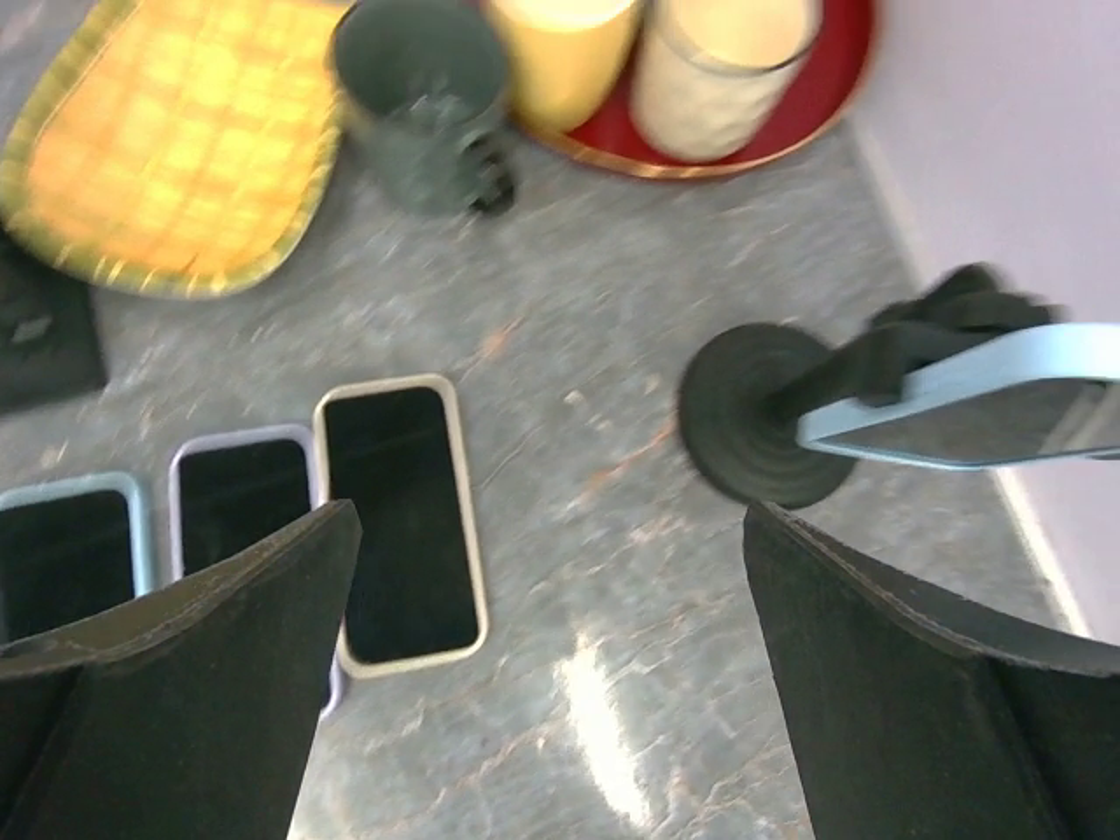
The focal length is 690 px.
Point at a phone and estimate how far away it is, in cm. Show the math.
Position in the image: (387, 436)
Opposite edges: (381, 382), (417, 667)
Size in pixels = sqrt((417 - 381)^2 + (667 - 382)^2) = 287 px
True size: about 15.2 cm
Depth = focal length * true size / size in pixels = 690 * 15.2 / 287 = 36.5 cm
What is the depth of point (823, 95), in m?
0.452
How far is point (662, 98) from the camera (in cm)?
39.6
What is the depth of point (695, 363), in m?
0.396
